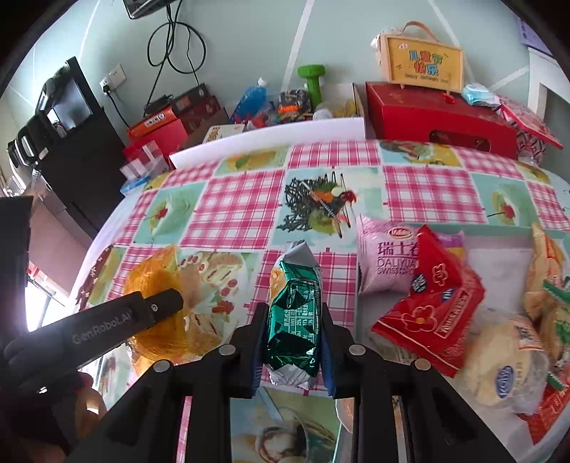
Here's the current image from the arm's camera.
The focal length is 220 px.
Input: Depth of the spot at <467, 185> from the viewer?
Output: Looks like 19.7 cm.
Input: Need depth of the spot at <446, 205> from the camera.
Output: Looks like 19.6 cm.
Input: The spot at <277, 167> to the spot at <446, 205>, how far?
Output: 22.3 cm
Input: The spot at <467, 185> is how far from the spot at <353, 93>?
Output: About 45.5 cm, straight-line.
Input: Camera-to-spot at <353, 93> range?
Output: 47.6 cm or so.
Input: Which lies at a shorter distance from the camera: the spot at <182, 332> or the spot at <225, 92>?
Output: I'd say the spot at <182, 332>.
